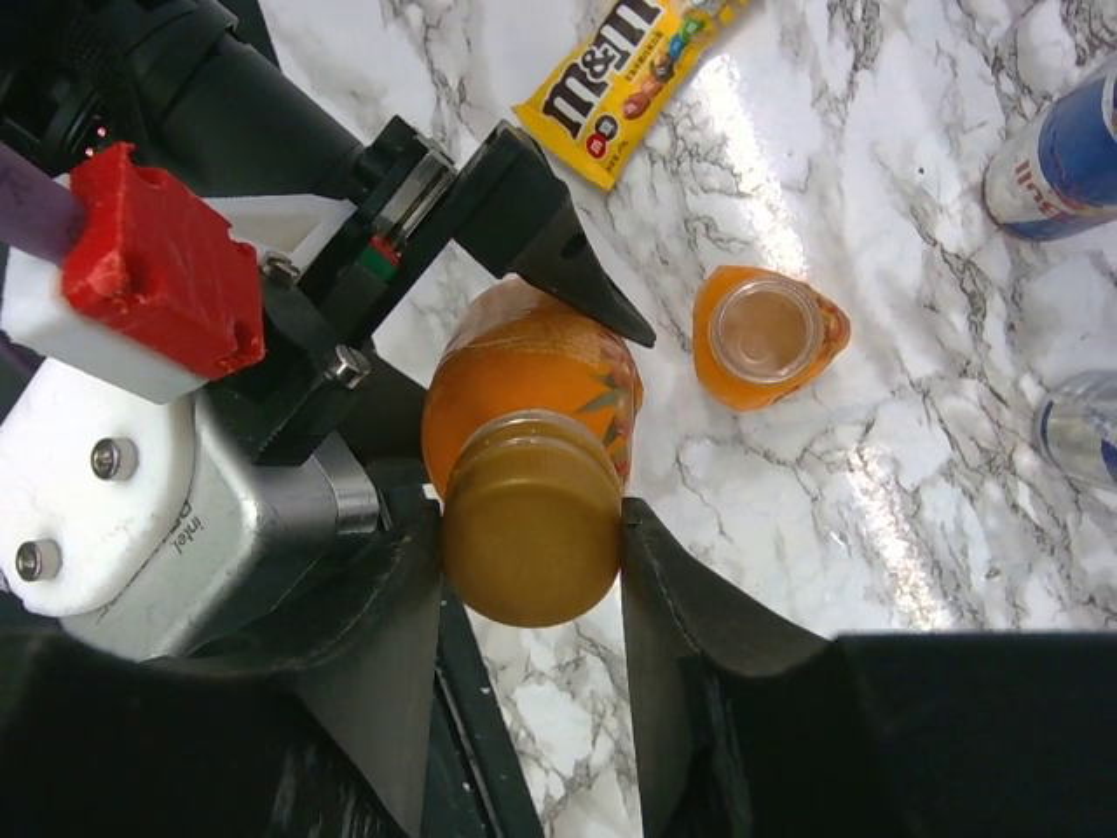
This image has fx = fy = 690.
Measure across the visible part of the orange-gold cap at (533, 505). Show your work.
True span ≈ 4.6 cm
Opposite edges: (533, 411), (533, 625)
Apparent span = 625 - 411 = 214 px
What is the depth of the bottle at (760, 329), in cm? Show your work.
True span ≈ 5.6 cm
Opposite edges: (707, 388), (803, 284)
Apparent span = √((803 - 707)² + (388 - 284)²) = 142 px
Distance from the camera = focal length · true span / apparent span = 690 · 5.6 / 142 = 27.2 cm
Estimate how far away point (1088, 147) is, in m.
0.221
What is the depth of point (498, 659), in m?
0.402
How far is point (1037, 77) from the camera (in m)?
0.309
